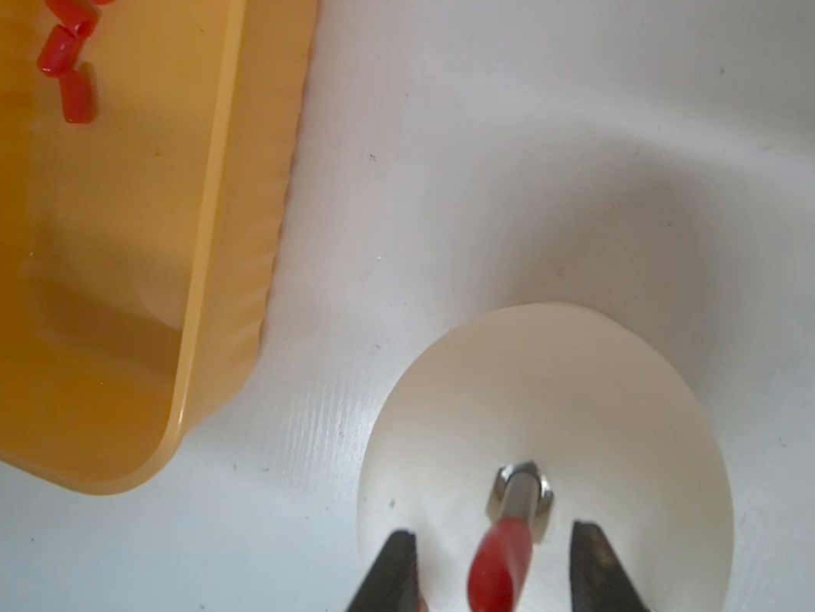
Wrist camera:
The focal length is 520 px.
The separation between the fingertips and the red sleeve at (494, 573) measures 0.6 cm.
